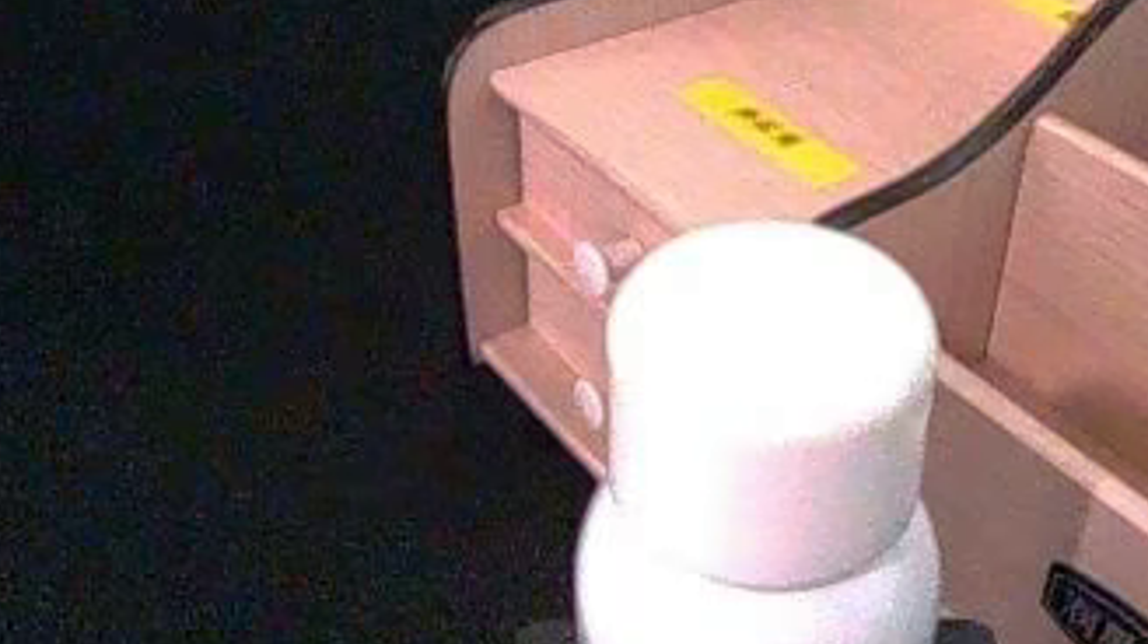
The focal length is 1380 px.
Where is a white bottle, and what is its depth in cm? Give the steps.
Position in the image: (757, 561)
Opposite edges: (575, 598), (936, 598)
Size in pixels = 936 - 575 = 361 px
True size ≈ 3.7 cm
Depth = focal length * true size / size in pixels = 1380 * 3.7 / 361 = 14.1 cm
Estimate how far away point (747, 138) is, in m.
0.299
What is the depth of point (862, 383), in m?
0.126
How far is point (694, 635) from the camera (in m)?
0.136
